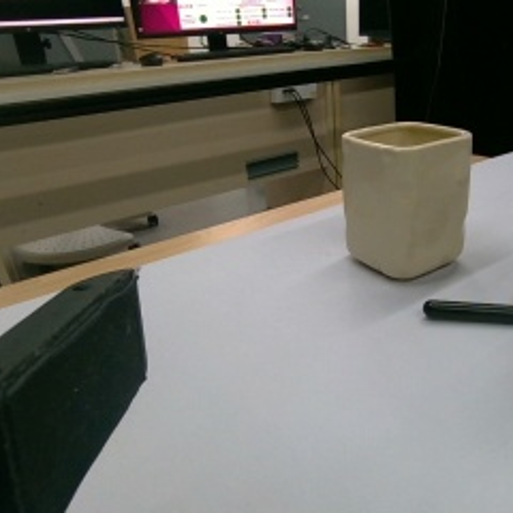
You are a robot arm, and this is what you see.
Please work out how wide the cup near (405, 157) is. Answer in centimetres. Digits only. 9.4
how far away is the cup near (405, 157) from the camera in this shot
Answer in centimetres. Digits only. 31.8
